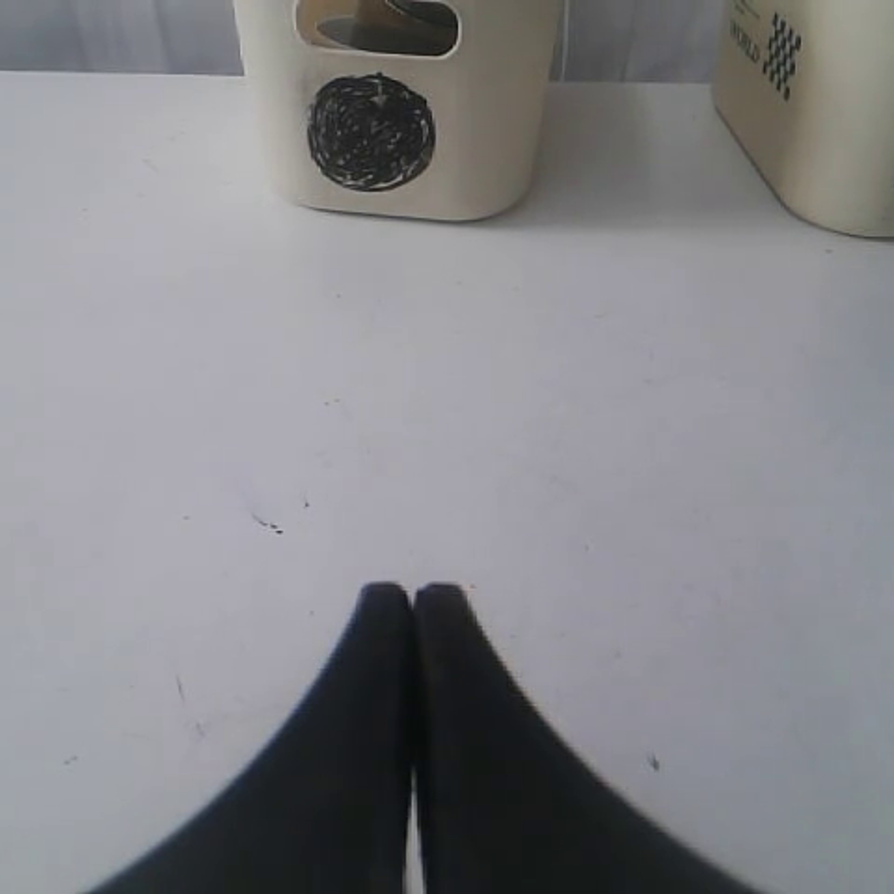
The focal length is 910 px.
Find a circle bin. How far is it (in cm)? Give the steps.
Location: (399, 107)
Opposite edges: (257, 109), (541, 109)
Apparent span = 541 - 257 = 284 px
Actual span ~ 14.7 cm
Depth = focal length * actual span / apparent span = 910 * 14.7 / 284 = 47.1 cm
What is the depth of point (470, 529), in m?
0.328
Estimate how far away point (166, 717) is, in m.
0.267
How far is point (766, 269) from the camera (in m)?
0.477
